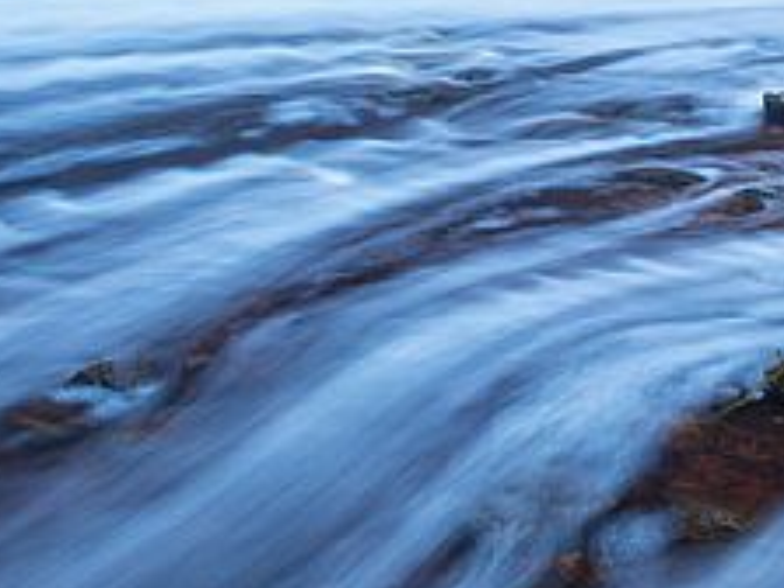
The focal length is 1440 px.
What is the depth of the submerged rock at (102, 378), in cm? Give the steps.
Opposite edges: (70, 375), (149, 382)
True size ≈ 17.5 cm
Size in pixels = sqrt((149 - 70)^2 + (382 - 375)^2) = 79 px
Depth = focal length * true size / size in pixels = 1440 * 17.5 / 79 = 319.0 cm
